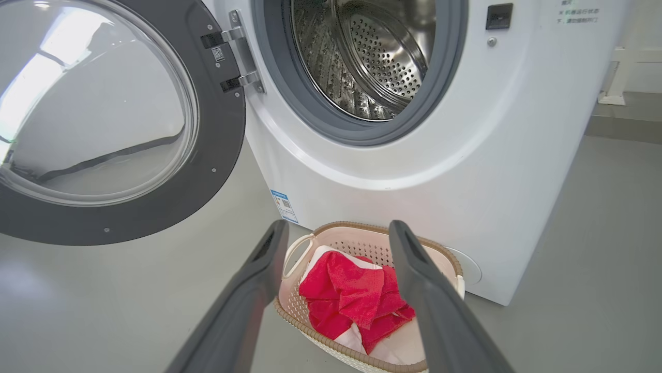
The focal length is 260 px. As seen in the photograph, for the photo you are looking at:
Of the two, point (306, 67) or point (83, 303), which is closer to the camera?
point (306, 67)

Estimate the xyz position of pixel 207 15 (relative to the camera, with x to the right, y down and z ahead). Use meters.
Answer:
(-0.205, -0.317, 0.417)

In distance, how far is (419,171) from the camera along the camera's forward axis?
1.370 feet

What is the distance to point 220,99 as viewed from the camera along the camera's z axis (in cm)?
47.5

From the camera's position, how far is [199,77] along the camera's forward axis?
439mm

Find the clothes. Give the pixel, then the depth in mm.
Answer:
(351, 300), 387 mm

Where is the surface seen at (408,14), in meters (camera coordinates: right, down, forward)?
(0.186, -0.456, 0.597)

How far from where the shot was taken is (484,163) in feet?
1.092

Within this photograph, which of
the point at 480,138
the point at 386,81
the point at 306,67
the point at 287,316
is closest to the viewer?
the point at 480,138

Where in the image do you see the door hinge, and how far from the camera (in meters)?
[247,64], 0.487 meters

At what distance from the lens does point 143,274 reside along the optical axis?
770mm

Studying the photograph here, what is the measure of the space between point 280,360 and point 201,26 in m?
0.615

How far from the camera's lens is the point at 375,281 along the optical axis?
0.426 metres

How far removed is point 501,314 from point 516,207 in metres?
0.258

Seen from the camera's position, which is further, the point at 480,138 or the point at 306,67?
the point at 306,67

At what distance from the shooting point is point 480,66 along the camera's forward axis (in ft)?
0.936

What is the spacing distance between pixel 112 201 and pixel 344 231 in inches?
16.79

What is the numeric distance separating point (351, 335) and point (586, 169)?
87.5 centimetres

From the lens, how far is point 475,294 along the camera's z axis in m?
0.504
